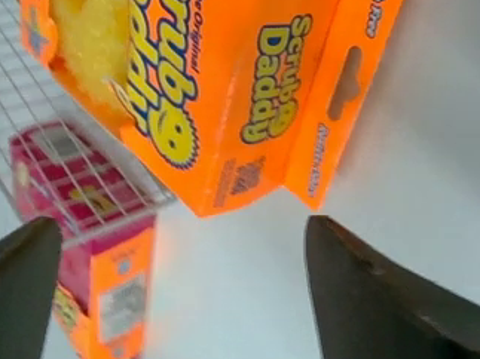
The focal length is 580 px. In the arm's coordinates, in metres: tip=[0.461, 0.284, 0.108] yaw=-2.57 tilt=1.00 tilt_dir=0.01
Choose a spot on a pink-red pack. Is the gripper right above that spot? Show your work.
Pink-red pack: pixel (92, 249)
Going straight down, the gripper lands at: (383, 149)
Gap right in the image ~ -0.138 m
Gap up in the image ~ -0.097 m
Image right, in the arm's axes = (cos(yaw), sin(yaw)) = (cos(-2.57), sin(-2.57)) = (-0.841, -0.541)
Image up, in the arm's axes = (-sin(yaw), cos(yaw)) = (0.541, -0.841)
Move = gap right * image right + gap up * image up = -0.138 * (-0.841, -0.541) + (-0.097) * (0.541, -0.841) = (0.064, 0.156) m
New position = tip + move = (0.461, 0.284) + (0.064, 0.156) = (0.525, 0.440) m
Length of the move = sqrt(0.064**2 + 0.156**2) = 0.169 m
Lined up (within 0.02 m)? 0.169 >= 0.02, so no
